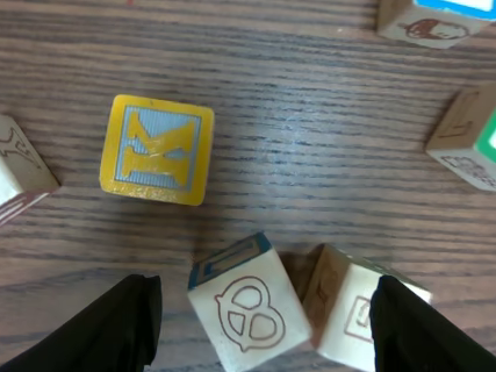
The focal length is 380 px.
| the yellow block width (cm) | 3 |
